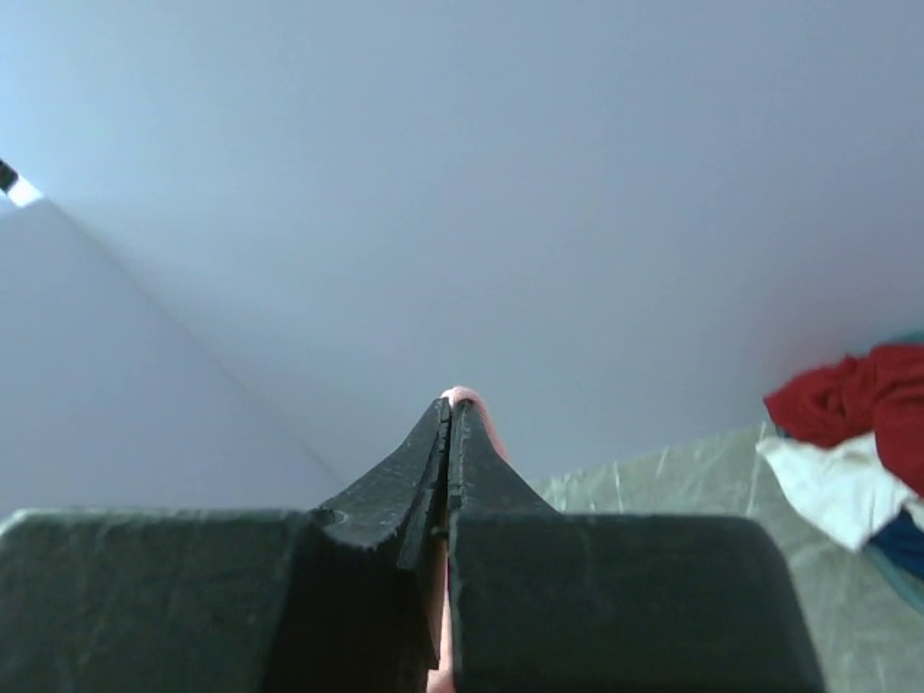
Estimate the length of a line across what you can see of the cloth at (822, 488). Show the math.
Actual size ≈ 10.1 cm
Endpoints: (793, 506), (877, 455)
Size in the image = √((877 − 793)² + (506 − 455)²) = 98 px
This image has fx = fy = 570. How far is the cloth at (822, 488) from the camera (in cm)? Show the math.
Distance = focal length × actual size / size in the image = 570 × 10.1 / 98 = 58.7 cm
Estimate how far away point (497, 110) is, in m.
0.667
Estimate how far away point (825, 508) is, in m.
0.581
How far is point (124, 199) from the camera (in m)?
0.890
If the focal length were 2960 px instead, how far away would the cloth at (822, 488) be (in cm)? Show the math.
Distance = focal length × actual size / size in the image = 2960 × 10.1 / 98 = 305.1 cm
